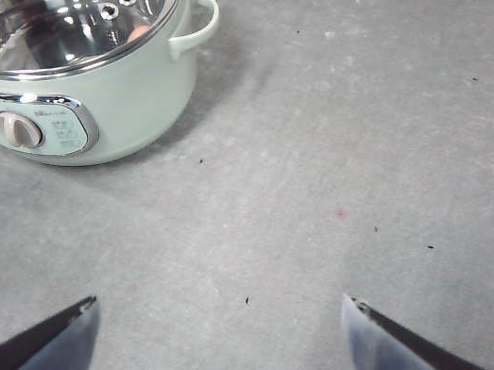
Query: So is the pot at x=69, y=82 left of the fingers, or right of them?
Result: Left.
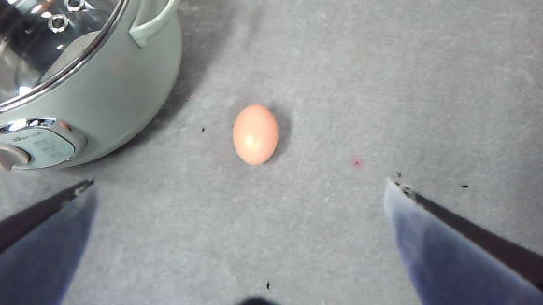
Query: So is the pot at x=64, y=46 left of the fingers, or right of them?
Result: Left.
